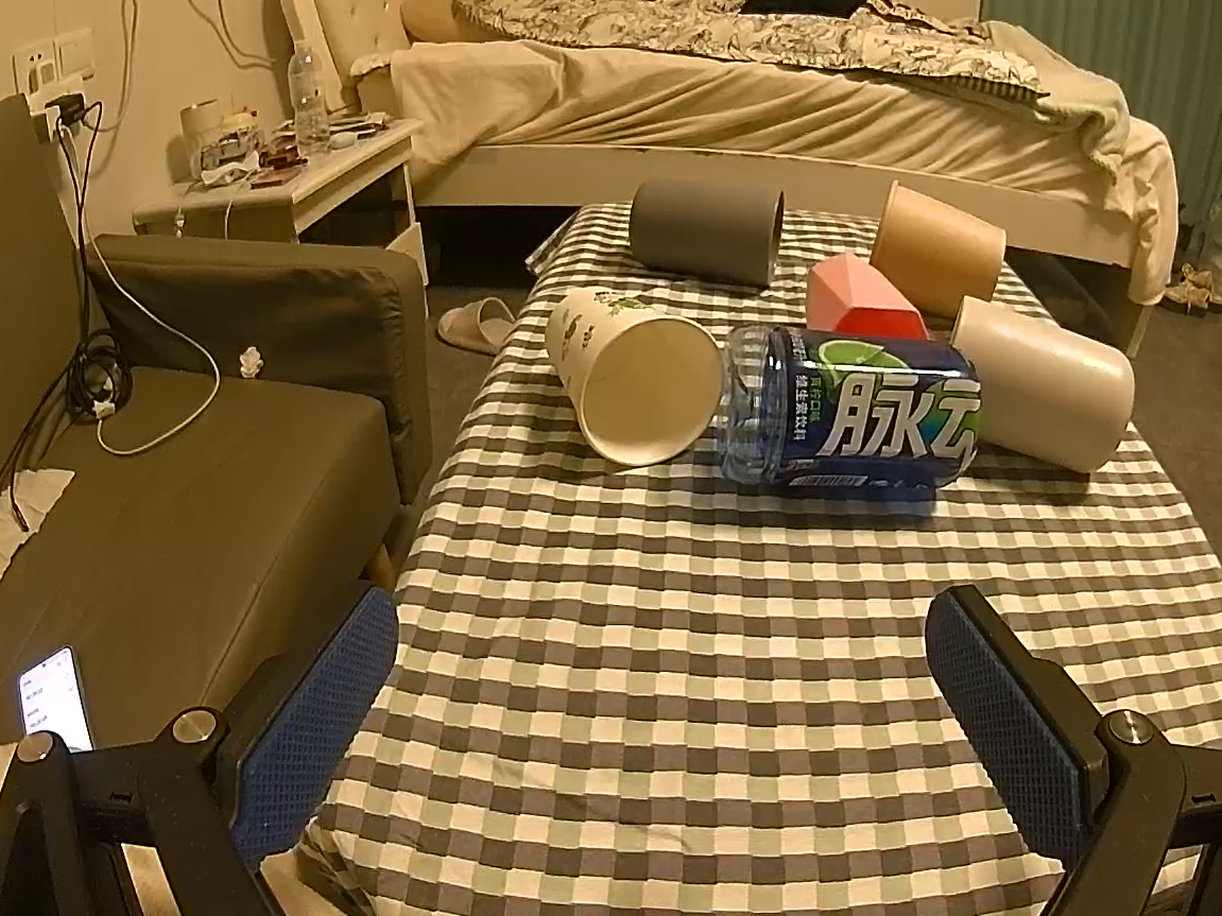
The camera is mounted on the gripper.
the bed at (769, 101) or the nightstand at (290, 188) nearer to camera The nightstand.
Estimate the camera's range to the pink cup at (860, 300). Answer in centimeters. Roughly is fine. 31 cm.
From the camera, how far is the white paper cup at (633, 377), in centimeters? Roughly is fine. 28 cm.
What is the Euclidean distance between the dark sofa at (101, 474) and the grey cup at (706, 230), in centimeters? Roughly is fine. 70 cm.
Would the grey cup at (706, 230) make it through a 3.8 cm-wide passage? No.
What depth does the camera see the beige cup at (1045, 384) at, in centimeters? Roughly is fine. 27 cm.
